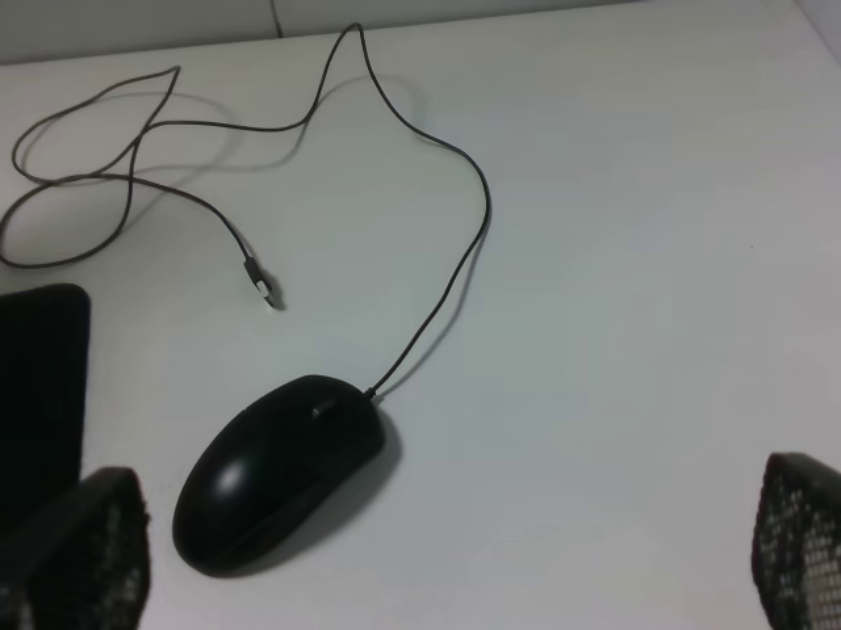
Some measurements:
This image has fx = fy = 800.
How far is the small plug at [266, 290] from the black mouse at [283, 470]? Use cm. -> 13.8
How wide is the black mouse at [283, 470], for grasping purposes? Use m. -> 0.059
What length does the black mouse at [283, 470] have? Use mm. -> 111
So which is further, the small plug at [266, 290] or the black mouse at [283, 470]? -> small plug
